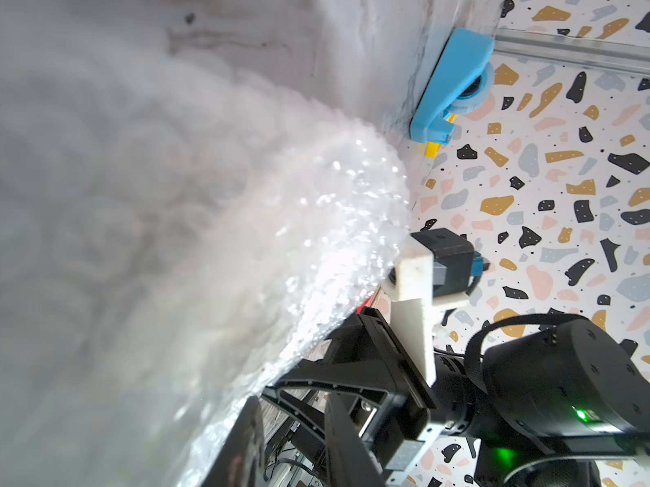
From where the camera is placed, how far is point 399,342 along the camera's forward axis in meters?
0.197

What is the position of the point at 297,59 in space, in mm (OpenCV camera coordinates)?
(-11, -67, 107)

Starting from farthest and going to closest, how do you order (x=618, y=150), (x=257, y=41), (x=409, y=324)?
(x=618, y=150)
(x=409, y=324)
(x=257, y=41)

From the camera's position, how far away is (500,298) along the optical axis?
667mm

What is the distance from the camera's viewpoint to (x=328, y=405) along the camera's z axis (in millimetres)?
85

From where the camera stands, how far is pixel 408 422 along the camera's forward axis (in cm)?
16.4

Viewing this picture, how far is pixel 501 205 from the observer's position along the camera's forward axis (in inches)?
25.59

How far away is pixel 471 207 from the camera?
2.203ft

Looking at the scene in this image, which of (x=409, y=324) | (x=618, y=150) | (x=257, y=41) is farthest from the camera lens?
(x=618, y=150)

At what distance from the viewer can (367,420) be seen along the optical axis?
165 mm

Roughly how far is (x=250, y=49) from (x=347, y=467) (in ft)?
0.369

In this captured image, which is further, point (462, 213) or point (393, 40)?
point (462, 213)

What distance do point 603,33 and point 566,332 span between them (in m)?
0.645

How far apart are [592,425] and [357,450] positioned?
163mm

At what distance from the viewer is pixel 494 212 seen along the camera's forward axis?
2.155 ft

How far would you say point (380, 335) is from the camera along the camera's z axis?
0.659ft

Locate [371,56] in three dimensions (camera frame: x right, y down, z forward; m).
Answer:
(0.026, -0.102, 0.166)

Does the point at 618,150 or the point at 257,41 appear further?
the point at 618,150

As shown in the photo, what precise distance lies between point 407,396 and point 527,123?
667 millimetres

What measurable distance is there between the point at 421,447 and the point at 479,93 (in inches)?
12.13

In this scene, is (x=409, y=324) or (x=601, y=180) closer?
(x=409, y=324)

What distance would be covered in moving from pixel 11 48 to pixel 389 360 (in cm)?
19.6

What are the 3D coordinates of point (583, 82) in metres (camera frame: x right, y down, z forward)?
(0.488, -0.287, 0.585)
